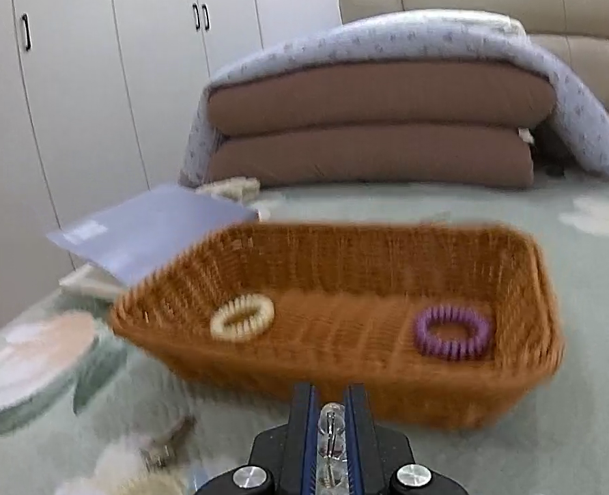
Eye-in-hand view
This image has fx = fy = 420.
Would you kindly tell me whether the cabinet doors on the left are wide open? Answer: No, the cabinet doors are closed.
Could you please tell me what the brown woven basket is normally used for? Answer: It is normally used for holding and storing small items.
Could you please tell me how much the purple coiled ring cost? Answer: I'm sorry, but I can't tell its price from the photo.
Give me the range from the camera to the point located at (168, 442). Roughly is fine. Answer: 241 millimetres
